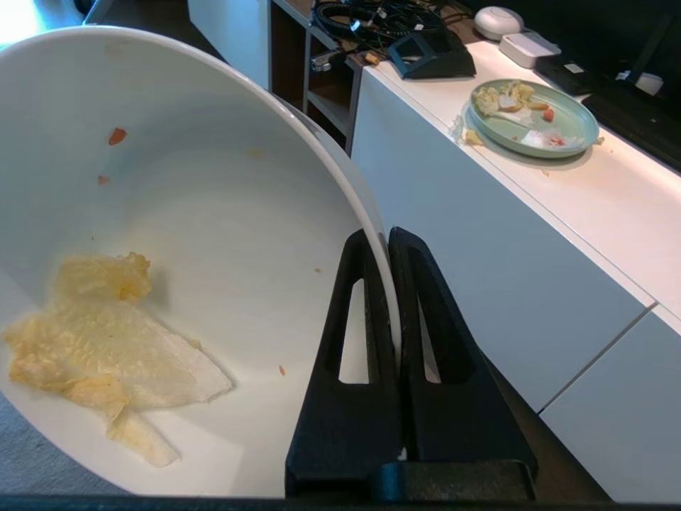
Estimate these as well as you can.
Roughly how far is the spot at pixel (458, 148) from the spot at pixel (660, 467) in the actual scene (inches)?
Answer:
19.4
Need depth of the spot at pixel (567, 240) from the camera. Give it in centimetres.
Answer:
56.7
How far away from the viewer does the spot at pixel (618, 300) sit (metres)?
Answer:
0.535
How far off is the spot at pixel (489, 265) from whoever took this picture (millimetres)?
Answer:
700
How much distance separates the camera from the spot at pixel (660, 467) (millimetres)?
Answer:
567
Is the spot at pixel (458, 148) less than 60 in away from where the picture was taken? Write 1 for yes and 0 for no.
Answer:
1
